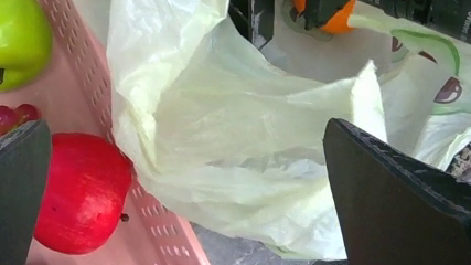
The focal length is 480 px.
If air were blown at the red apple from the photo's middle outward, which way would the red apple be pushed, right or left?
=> left
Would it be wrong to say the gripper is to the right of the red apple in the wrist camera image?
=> no
